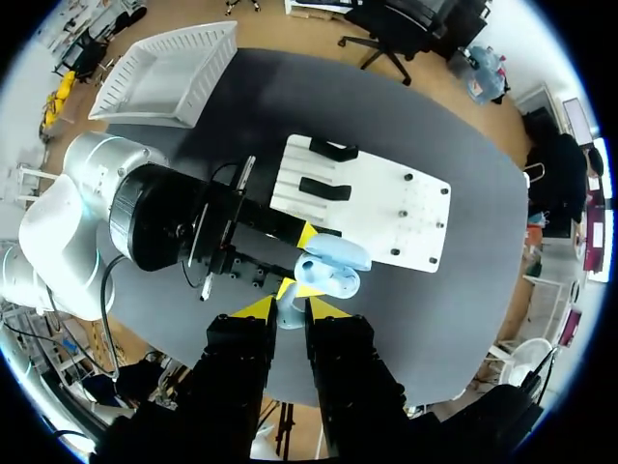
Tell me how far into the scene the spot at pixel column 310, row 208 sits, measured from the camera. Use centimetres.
around 29.2 centimetres
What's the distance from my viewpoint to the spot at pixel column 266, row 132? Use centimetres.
around 30.3 centimetres
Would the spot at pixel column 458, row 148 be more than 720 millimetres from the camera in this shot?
no
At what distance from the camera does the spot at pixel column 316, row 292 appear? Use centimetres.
around 15.6 centimetres
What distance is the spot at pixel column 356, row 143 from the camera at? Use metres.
around 0.300 metres
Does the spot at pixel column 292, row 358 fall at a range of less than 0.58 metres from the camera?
yes
